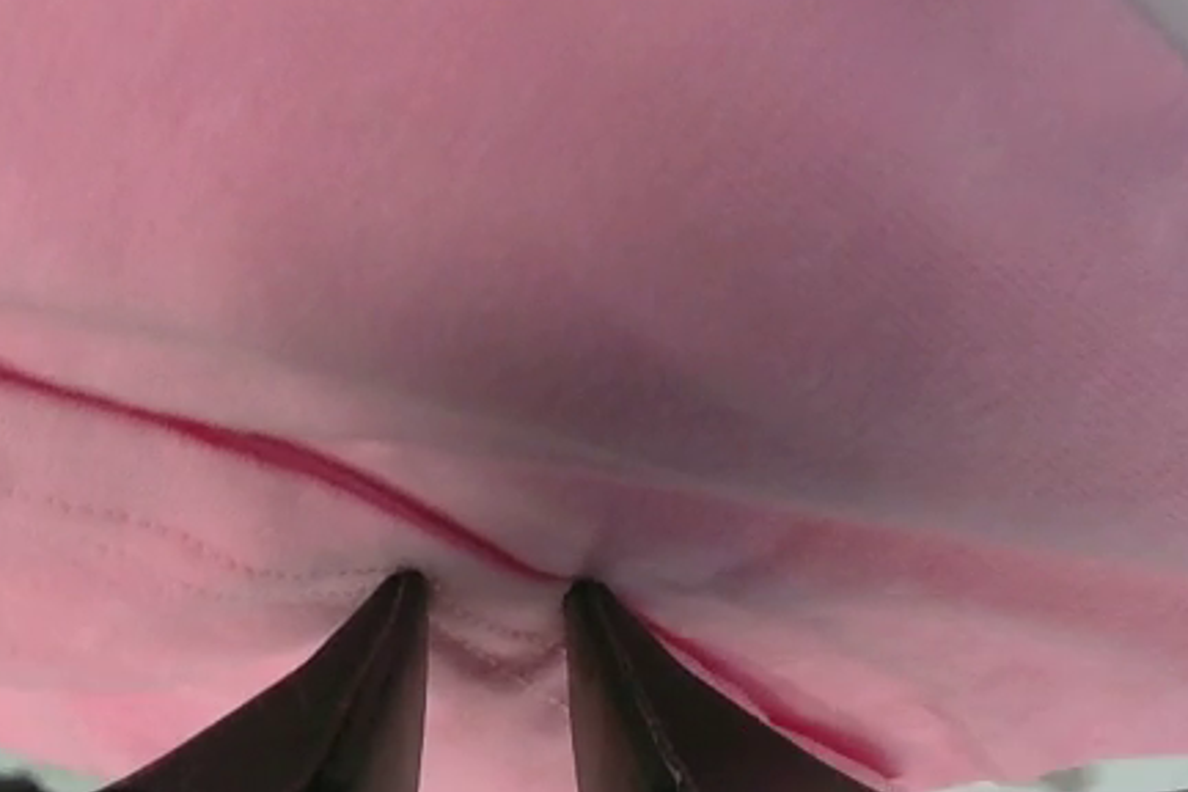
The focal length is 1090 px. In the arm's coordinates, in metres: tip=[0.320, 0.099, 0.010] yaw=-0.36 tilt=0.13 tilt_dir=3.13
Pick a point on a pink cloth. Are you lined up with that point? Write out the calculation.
Pink cloth: at (174, 207)
Spot straight below the gripper: (495, 587)
Gap right in the image ~ -0.030 m
Gap up in the image ~ 0.062 m
Image right, in the arm's axes = (cos(yaw), sin(yaw)) = (cos(-0.36), sin(-0.36)) = (0.936, -0.352)
Image up, in the arm's axes = (-sin(yaw), cos(yaw)) = (0.352, 0.936)
Move = gap right * image right + gap up * image up = -0.030 * (0.936, -0.352) + 0.062 * (0.352, 0.936) = (-0.006, 0.069) m
Target = tip + move = (0.320, 0.099) + (-0.006, 0.069) = (0.314, 0.168) m
Length of the move = sqrt((-0.006)**2 + 0.069**2) = 0.069 m
Lined up (within 0.02 m)? 0.069 >= 0.02, so no
